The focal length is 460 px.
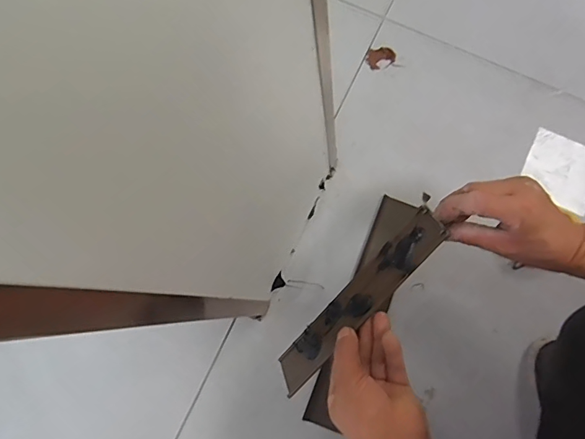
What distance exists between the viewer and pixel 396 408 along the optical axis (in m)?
0.375

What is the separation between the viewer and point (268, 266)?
61.3 centimetres

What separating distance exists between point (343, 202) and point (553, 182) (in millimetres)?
309

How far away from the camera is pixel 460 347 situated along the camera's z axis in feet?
1.970

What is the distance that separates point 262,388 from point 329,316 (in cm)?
19.3

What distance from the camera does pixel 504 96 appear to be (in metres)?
0.648

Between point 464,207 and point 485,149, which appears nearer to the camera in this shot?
point 464,207

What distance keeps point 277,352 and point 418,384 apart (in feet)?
0.627

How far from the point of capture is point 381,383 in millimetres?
425

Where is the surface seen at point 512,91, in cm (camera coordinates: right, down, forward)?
(33.0, -19.1, 64.8)

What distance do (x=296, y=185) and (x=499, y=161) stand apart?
292mm

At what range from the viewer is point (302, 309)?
24.52 inches

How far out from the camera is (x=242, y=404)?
607 millimetres

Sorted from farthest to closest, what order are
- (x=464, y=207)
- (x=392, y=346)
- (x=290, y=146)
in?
(x=290, y=146) → (x=392, y=346) → (x=464, y=207)

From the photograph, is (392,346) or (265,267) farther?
(265,267)

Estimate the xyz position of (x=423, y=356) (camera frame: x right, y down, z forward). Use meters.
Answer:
(0.177, 0.184, 0.600)

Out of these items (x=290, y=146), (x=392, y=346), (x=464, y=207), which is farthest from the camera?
(x=290, y=146)

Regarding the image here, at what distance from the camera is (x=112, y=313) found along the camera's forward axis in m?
0.215

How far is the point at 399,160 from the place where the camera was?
65.2 cm

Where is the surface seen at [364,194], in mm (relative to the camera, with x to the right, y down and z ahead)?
(105, -36, 645)

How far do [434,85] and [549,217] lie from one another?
0.351 meters

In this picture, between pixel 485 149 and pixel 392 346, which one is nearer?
pixel 392 346

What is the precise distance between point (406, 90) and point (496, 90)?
13.4 cm
